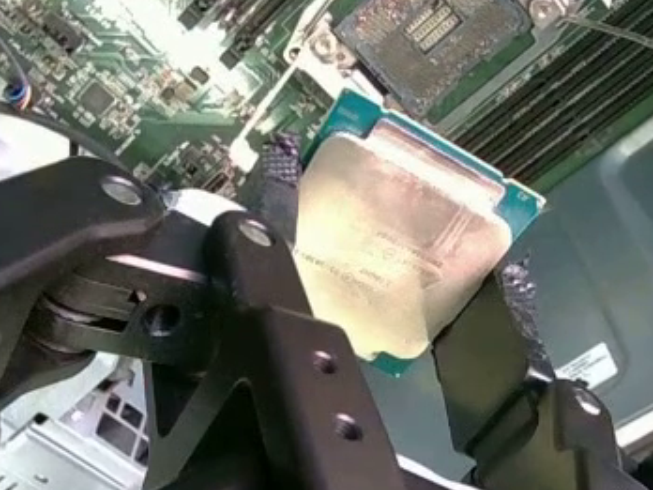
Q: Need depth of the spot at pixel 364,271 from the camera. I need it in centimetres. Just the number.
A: 14.8
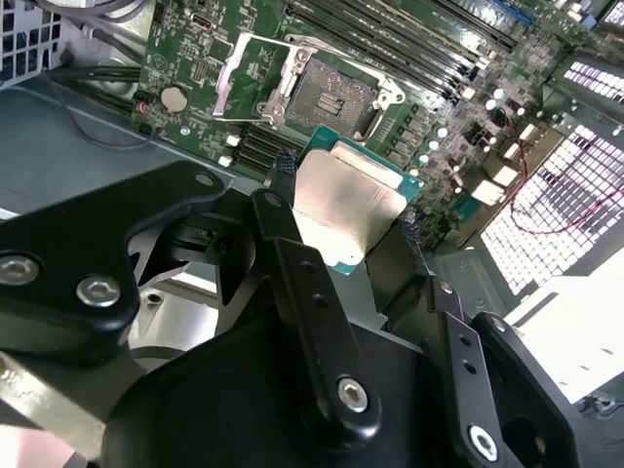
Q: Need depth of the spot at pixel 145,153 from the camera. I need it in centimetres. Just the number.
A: 30.8
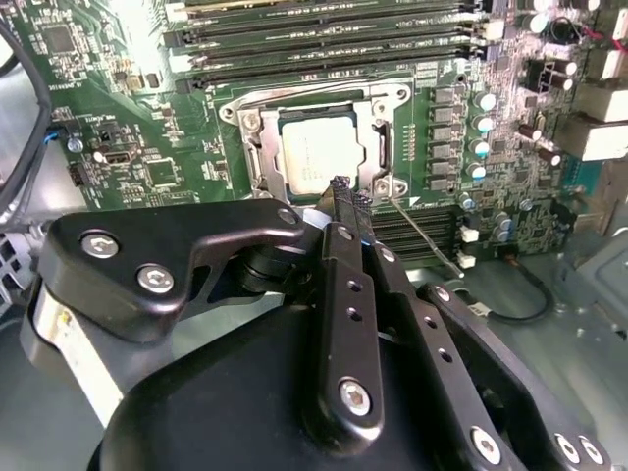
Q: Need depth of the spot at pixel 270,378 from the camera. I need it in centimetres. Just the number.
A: 6.7
